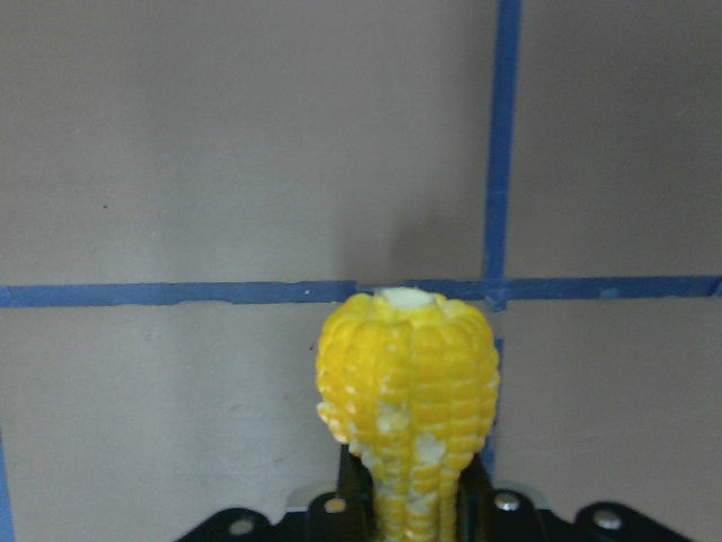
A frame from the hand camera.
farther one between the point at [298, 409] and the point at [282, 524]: the point at [298, 409]
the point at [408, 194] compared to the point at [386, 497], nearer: the point at [386, 497]
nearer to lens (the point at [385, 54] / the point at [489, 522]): the point at [489, 522]
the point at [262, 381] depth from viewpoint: 24.7 cm
